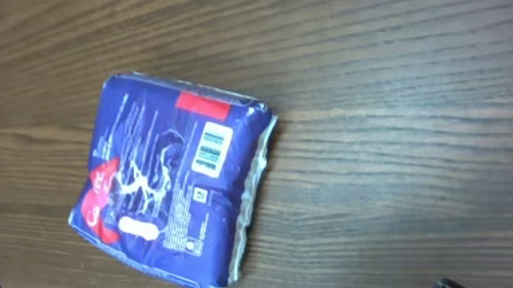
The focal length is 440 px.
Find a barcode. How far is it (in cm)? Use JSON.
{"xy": [212, 149], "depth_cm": 28.1}
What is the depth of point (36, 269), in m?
0.399
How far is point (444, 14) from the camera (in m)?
0.289
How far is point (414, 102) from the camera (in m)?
0.291
